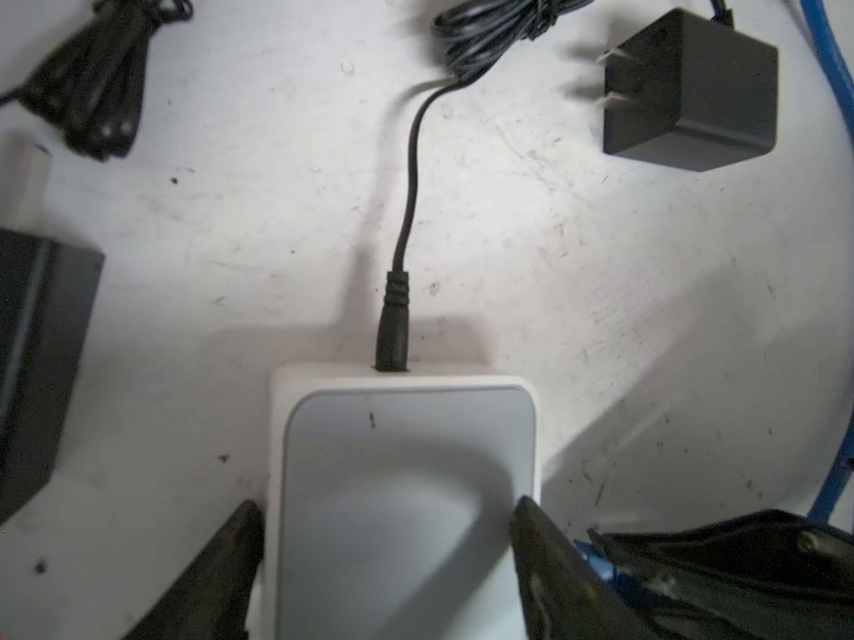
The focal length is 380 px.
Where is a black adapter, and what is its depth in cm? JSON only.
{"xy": [692, 78], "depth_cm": 11.2}
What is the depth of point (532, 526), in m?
0.082
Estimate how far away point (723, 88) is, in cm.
11.7
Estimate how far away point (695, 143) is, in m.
0.122
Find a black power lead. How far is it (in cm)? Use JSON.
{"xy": [84, 90], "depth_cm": 7.2}
